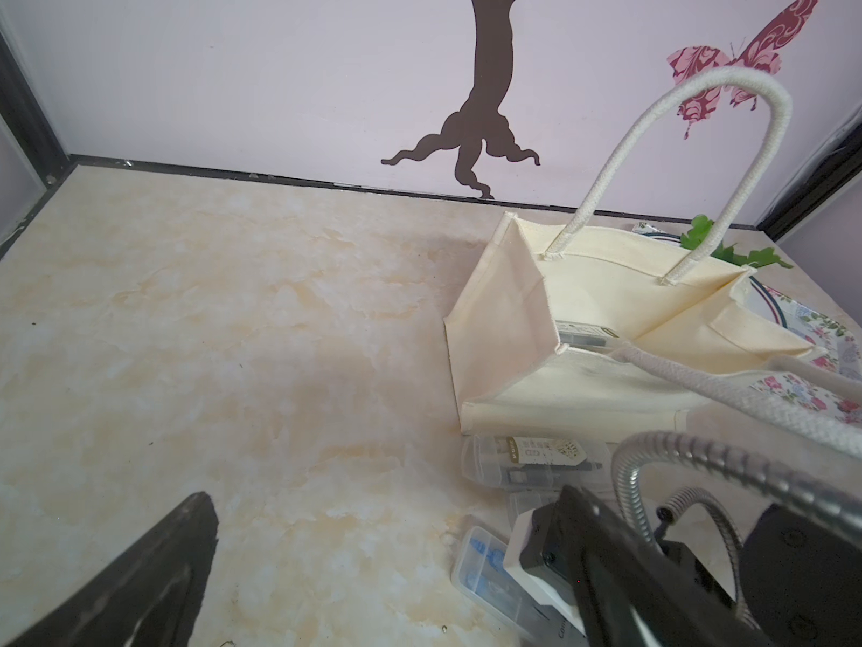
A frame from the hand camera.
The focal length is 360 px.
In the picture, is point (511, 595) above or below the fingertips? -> below
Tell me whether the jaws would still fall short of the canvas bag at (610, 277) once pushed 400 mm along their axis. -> no
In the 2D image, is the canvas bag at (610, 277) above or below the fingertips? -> above
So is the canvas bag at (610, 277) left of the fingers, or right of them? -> right
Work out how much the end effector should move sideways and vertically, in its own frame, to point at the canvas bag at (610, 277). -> 216 mm to the right, then 41 mm down
